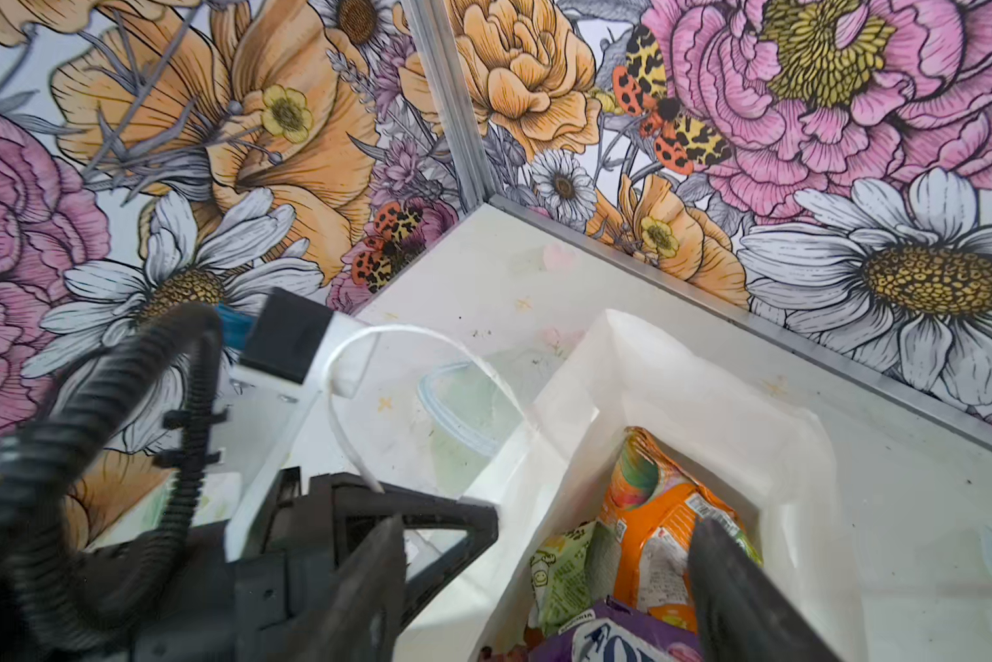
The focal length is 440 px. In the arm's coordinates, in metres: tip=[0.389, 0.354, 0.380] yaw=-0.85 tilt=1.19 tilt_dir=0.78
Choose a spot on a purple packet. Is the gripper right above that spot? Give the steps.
Purple packet: pixel (610, 634)
Going straight down, the gripper lands at: (594, 641)
Offset right in the image ≈ 0.009 m
Offset up in the image ≈ 0.003 m
Image right, in the arm's axes = (cos(yaw), sin(yaw)) = (cos(-0.85), sin(-0.85)) = (0.660, -0.751)
Image up, in the arm's axes = (-sin(yaw), cos(yaw)) = (0.751, 0.660)
Move = offset right * image right + offset up * image up = 0.009 * (0.660, -0.751) + 0.003 * (0.751, 0.660) = (0.008, -0.005) m
New position = tip + move = (0.389, 0.354) + (0.008, -0.005) = (0.397, 0.349) m
Length of the move = sqrt(0.008^2 + (-0.005)^2) = 0.009 m
Lined up (within 0.02 m)? 0.009 < 0.02, so yes
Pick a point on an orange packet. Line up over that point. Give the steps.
Orange packet: pixel (651, 509)
Going straight down, the gripper lands at: (594, 641)
Offset right in the image ≈ 0.044 m
Offset up in the image ≈ 0.071 m
Image right, in the arm's axes = (cos(yaw), sin(yaw)) = (cos(-0.85), sin(-0.85)) = (0.660, -0.751)
Image up, in the arm's axes = (-sin(yaw), cos(yaw)) = (0.751, 0.660)
Move = offset right * image right + offset up * image up = 0.044 * (0.660, -0.751) + 0.071 * (0.751, 0.660) = (0.082, 0.014) m
New position = tip + move = (0.389, 0.354) + (0.082, 0.014) = (0.471, 0.368) m
Length of the move = sqrt(0.082^2 + 0.014^2) = 0.083 m
Lined up to begin with (within 0.02 m)? 0.083 >= 0.02, so no
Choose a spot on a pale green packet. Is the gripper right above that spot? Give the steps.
Pale green packet: pixel (563, 571)
Going straight down, the gripper lands at: (594, 641)
Offset right in the image ≈ -0.022 m
Offset up in the image ≈ 0.040 m
Image right, in the arm's axes = (cos(yaw), sin(yaw)) = (cos(-0.85), sin(-0.85)) = (0.660, -0.751)
Image up, in the arm's axes = (-sin(yaw), cos(yaw)) = (0.751, 0.660)
Move = offset right * image right + offset up * image up = -0.022 * (0.660, -0.751) + 0.040 * (0.751, 0.660) = (0.016, 0.043) m
New position = tip + move = (0.389, 0.354) + (0.016, 0.043) = (0.405, 0.397) m
Length of the move = sqrt(0.016^2 + 0.043^2) = 0.046 m
Lined up (within 0.02 m)? 0.046 >= 0.02, so no
